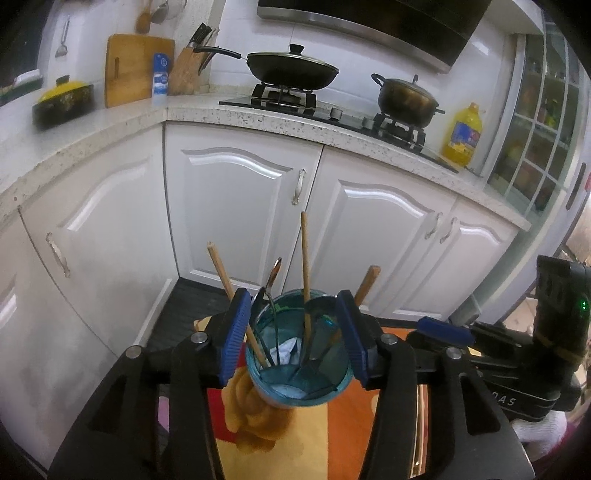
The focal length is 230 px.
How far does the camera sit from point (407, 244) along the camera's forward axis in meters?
0.690

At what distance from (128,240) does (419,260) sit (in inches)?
36.48

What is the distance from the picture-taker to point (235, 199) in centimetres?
64.9

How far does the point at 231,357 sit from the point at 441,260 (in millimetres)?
865

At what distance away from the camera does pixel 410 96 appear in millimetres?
584

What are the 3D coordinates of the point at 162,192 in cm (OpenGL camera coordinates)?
(-41.3, 15.6, -62.7)

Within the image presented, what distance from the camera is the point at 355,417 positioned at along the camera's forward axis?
0.255 meters

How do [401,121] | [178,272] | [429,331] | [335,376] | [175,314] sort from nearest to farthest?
[429,331]
[335,376]
[401,121]
[175,314]
[178,272]

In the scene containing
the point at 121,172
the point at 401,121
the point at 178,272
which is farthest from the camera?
the point at 178,272

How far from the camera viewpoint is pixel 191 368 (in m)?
0.061

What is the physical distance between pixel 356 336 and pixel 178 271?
3.165 feet

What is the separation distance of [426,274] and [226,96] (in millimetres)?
1066

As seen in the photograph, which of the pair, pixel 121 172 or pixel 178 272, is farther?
pixel 178 272

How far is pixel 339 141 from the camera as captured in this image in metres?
0.496

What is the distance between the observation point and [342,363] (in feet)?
0.737

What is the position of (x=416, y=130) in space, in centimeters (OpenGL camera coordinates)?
(45.6, 40.9, -67.0)

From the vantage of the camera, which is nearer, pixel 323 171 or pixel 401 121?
pixel 323 171

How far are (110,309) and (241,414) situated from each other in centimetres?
45.7

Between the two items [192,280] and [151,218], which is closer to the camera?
[151,218]

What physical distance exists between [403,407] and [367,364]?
25mm

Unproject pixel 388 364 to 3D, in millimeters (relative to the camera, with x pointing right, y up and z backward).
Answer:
(34, -43, -66)

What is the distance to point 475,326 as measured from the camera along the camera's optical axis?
155 mm

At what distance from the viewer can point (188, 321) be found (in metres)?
0.793
